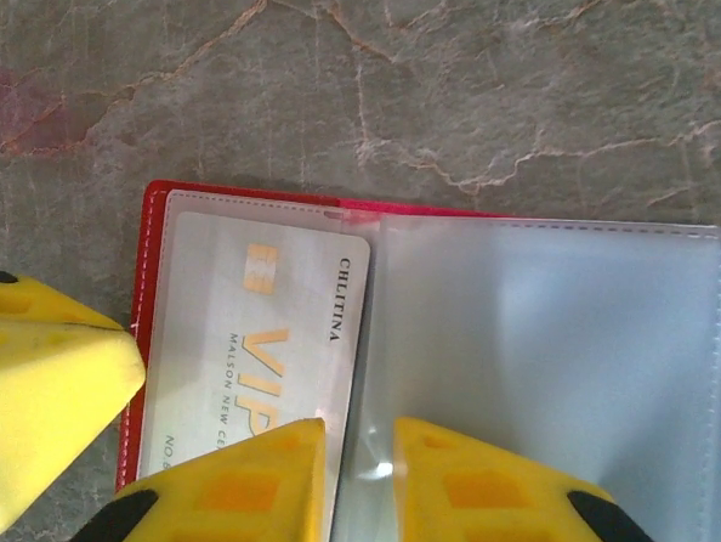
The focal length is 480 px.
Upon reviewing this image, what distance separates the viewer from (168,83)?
0.446ft

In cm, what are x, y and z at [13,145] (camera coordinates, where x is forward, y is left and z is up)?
(17.4, 12.9, 4.7)

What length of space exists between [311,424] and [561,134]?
0.070 m

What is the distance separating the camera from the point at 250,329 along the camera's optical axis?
0.110 m

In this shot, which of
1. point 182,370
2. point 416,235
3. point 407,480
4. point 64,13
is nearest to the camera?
point 407,480

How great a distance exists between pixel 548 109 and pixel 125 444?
13.2 centimetres

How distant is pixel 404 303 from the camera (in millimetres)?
96

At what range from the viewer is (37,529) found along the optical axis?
0.542ft

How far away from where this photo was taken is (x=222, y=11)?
0.127 meters

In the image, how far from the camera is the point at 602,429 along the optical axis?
0.081m

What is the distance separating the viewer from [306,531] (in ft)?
0.220

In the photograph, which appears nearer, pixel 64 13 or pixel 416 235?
pixel 416 235

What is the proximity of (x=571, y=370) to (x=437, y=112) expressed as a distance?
57 mm

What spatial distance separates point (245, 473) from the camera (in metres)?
0.071

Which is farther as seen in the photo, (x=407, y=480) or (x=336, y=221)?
(x=336, y=221)

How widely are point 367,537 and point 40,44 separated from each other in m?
0.192

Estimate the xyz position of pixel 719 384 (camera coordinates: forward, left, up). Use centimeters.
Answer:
(7.4, -5.6, -1.8)

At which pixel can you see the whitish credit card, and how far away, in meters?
(251, 327), 0.110 meters

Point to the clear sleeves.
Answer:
[549,363]

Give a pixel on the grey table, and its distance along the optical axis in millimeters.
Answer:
[512,84], 91 millimeters
